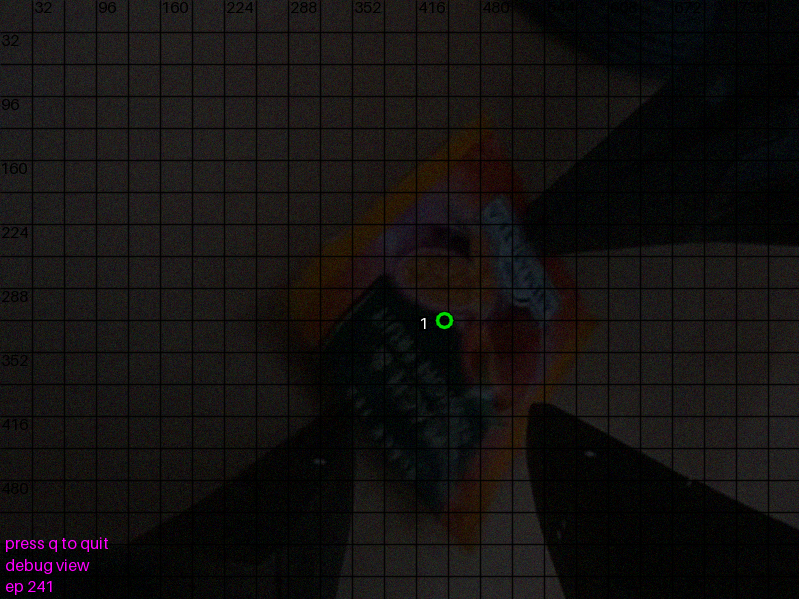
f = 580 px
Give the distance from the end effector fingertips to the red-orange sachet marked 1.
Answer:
23 mm
